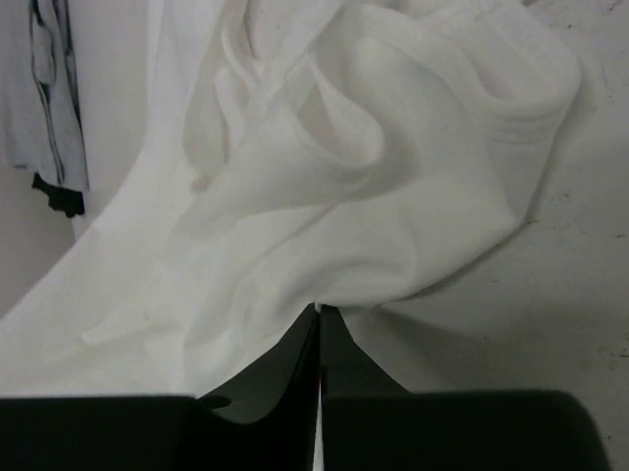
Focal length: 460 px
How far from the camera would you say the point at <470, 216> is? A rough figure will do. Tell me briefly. The point at <470, 216> has a depth from the camera of 0.11 m.
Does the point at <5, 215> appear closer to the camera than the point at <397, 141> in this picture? no
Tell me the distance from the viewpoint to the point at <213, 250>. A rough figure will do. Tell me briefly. The distance between the lens and the point at <213, 250> is 0.20 m.
